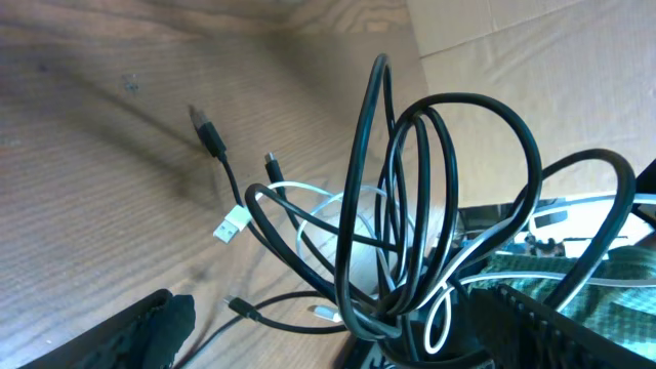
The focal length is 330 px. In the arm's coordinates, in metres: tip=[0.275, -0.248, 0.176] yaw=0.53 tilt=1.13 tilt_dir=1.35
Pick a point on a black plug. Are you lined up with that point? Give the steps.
Black plug: at (206, 131)
Spot straight below the gripper: (75, 285)
Offset right in the picture ≈ 0.069 m
Offset up in the picture ≈ 0.122 m
Picture right, in the arm's axes = (cos(yaw), sin(yaw)) = (cos(0.53), sin(0.53)) = (0.863, 0.506)
Picture up, in the arm's axes = (-sin(yaw), cos(yaw)) = (-0.506, 0.863)
Move = offset right × picture right + offset up × picture up = 0.069 × (0.863, 0.506) + 0.122 × (-0.506, 0.863) = (-0.002, 0.140) m
New position = tip + move = (0.275, -0.248) + (-0.002, 0.140) = (0.273, -0.108) m
Distance to move = √((-0.002)² + 0.140²) = 0.140 m
Lined up (within 0.02 m)? 0.140 ≥ 0.02, so no
